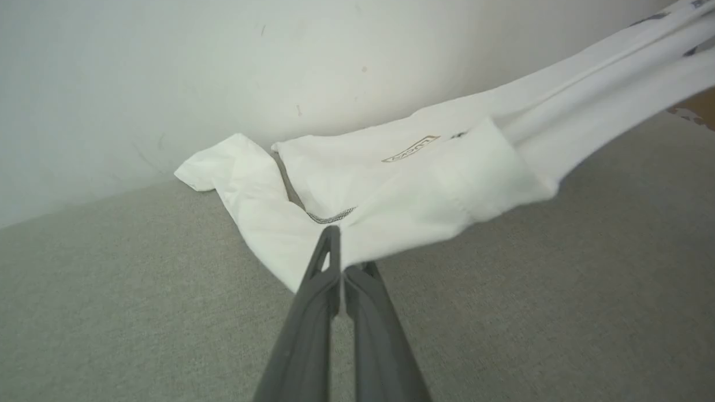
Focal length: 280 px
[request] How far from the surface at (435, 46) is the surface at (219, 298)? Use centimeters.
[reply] Best guess: 52.3 cm.
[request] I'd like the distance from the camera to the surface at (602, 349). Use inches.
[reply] Roughly 7.1 in.
